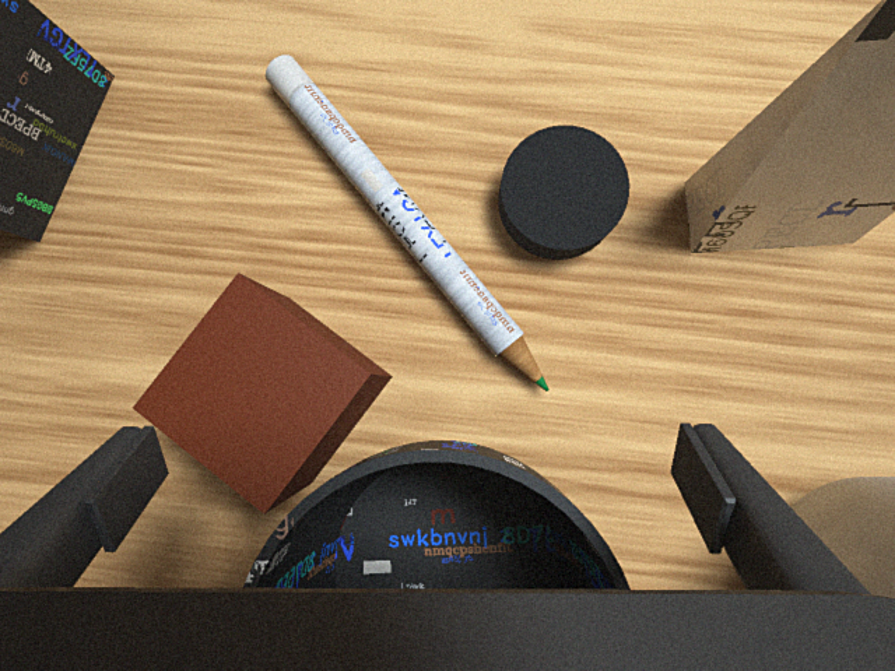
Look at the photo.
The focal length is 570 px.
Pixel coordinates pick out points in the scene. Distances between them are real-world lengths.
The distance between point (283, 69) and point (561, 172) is 101 mm.
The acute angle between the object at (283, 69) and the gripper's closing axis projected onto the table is 51 degrees.
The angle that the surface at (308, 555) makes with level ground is 83 degrees.
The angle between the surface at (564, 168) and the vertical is 90 degrees.
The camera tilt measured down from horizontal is 85 degrees.
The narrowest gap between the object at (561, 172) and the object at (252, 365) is 63 mm.
